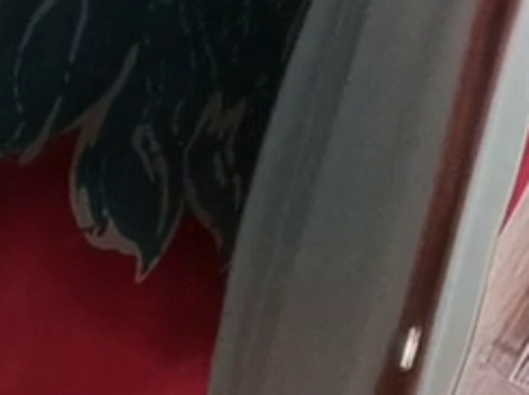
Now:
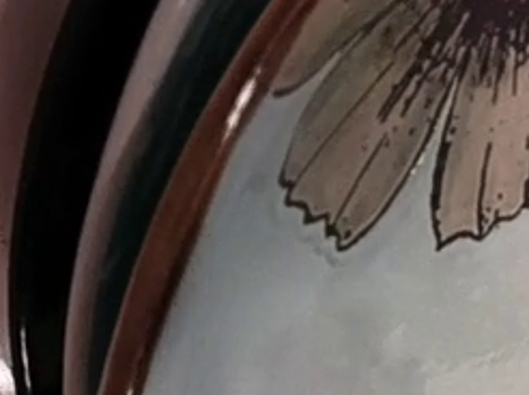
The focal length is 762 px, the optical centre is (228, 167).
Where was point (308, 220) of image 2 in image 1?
moved
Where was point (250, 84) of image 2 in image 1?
moved
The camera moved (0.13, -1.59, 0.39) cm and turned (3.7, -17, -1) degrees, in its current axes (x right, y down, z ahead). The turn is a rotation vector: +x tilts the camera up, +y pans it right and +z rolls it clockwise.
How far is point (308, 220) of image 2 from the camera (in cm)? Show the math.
In image 1: it moved, so can't triangulate
Depth ≈ 8.7 cm
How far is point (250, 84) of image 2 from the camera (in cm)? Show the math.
In image 1: it moved, so can't triangulate
Depth ≈ 6.1 cm
